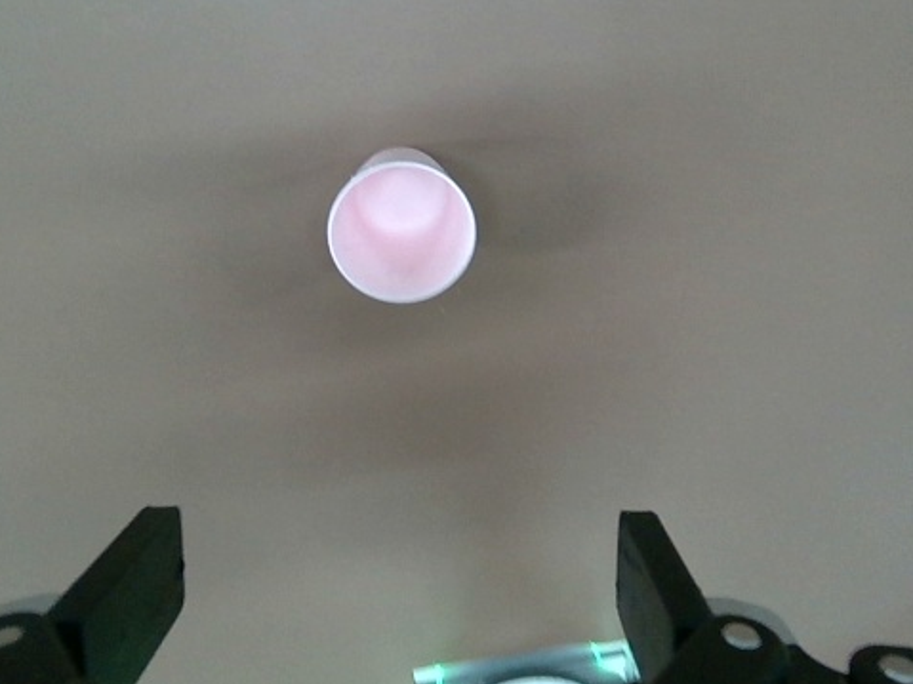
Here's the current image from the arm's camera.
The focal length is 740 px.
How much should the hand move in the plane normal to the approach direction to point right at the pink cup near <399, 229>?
left by 21 mm, up by 48 mm
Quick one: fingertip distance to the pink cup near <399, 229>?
300 mm
